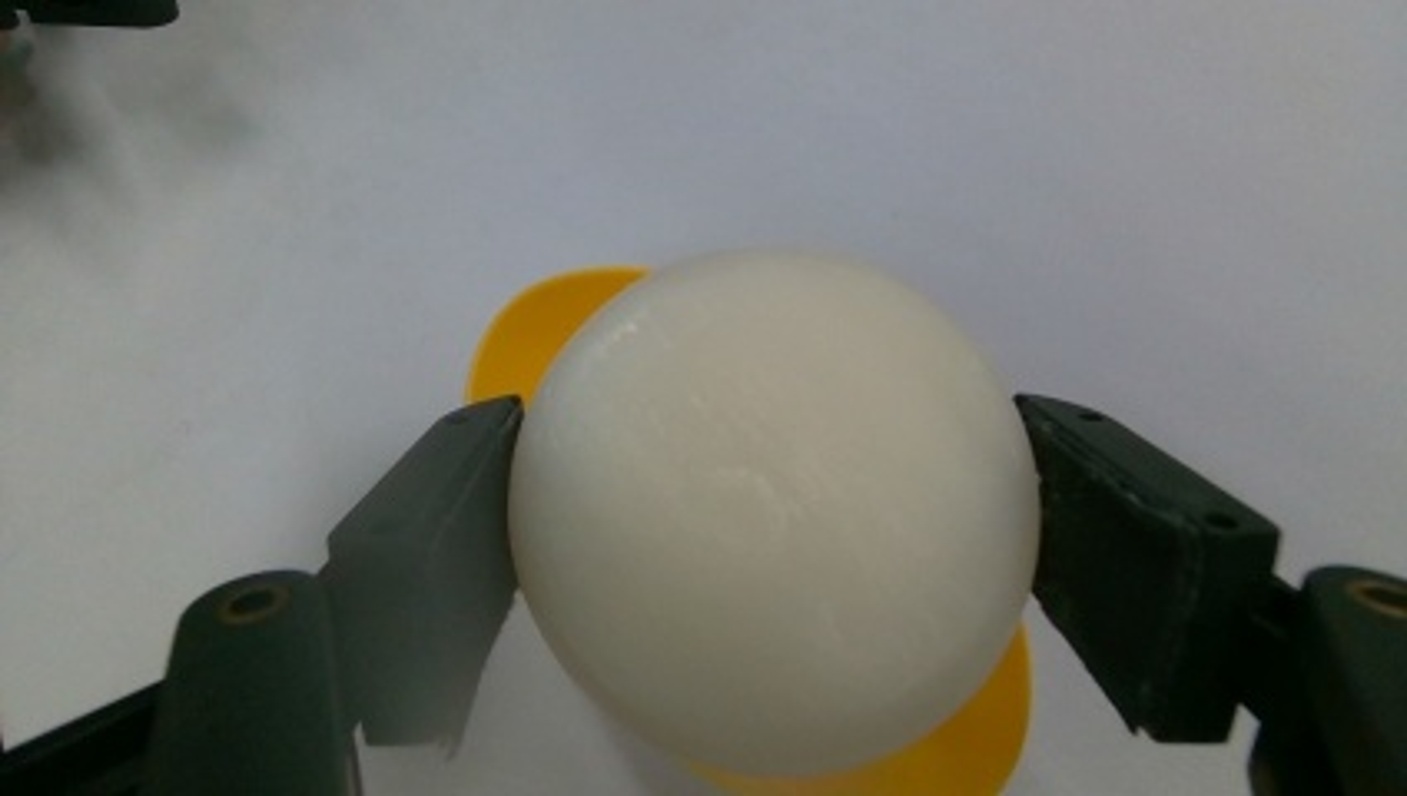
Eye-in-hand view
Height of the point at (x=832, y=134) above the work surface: 0.00 m
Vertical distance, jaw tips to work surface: 0.08 m
